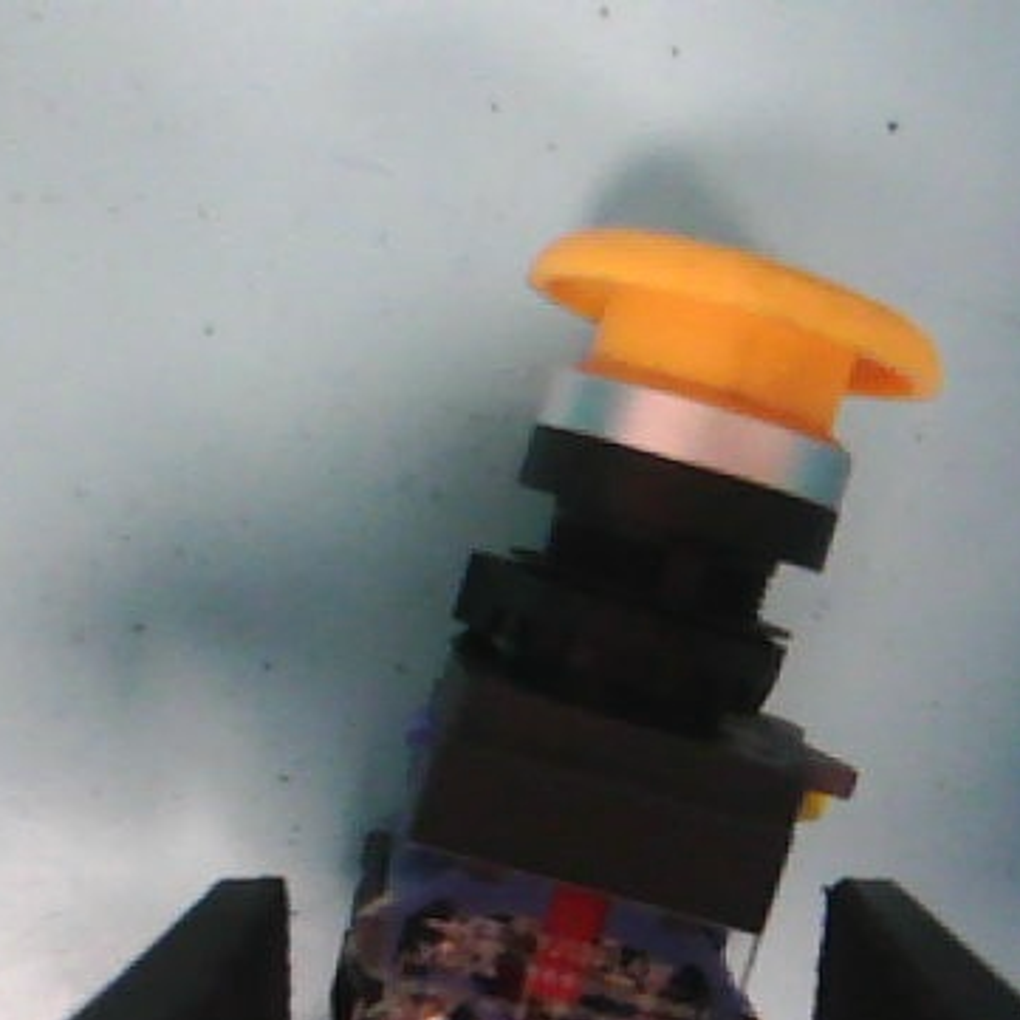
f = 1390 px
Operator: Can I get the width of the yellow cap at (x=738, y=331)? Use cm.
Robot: 1.3 centimeters.
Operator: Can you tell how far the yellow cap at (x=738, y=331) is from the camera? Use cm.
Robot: 12.0 centimeters.
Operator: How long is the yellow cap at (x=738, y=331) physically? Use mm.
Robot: 40 millimeters.
